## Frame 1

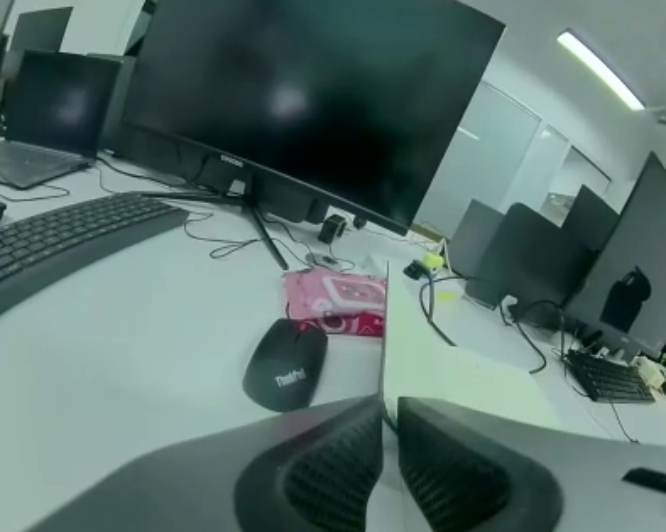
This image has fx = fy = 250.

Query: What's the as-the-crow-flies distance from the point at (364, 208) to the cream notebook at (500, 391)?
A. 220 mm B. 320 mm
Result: B. 320 mm
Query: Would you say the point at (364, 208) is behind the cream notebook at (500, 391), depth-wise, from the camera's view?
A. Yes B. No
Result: A. Yes
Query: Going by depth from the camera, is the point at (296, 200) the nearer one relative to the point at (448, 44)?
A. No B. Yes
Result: A. No
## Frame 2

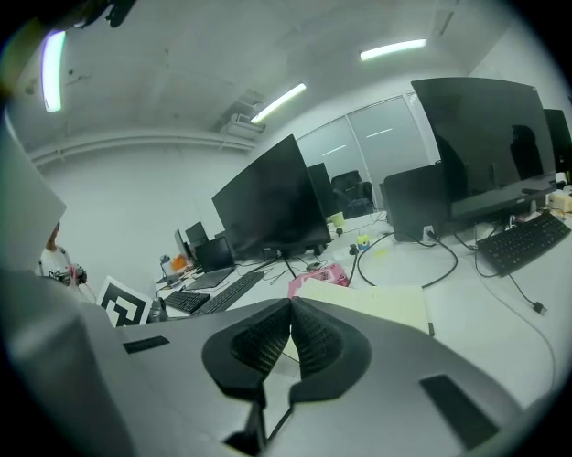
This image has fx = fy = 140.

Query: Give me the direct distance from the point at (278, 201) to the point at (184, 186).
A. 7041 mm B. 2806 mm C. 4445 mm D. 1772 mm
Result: B. 2806 mm
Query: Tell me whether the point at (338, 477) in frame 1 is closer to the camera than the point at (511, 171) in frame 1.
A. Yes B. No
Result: A. Yes
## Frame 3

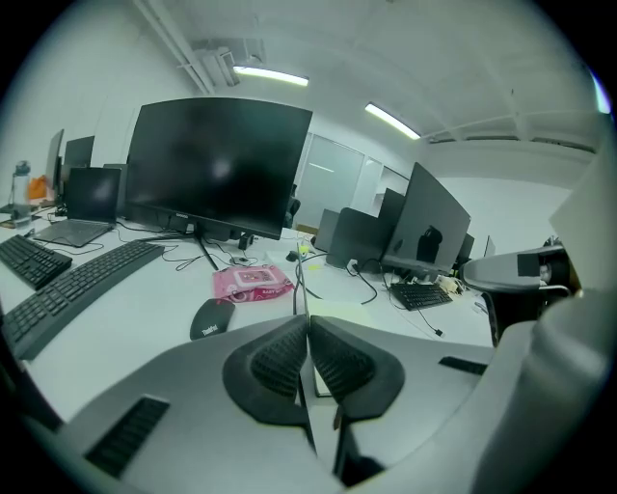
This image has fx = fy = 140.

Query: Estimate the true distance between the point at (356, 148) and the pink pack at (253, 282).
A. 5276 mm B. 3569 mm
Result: B. 3569 mm
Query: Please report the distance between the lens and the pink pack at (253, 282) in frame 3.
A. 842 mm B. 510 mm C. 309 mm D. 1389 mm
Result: C. 309 mm
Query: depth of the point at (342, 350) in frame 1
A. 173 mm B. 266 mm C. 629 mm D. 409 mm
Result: B. 266 mm
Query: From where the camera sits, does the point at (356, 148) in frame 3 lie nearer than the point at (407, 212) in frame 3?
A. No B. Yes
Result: A. No
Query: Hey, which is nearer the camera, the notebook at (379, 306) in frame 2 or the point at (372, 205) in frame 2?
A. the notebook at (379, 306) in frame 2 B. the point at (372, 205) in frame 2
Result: A. the notebook at (379, 306) in frame 2
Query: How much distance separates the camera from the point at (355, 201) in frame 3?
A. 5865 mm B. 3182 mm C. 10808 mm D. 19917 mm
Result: B. 3182 mm
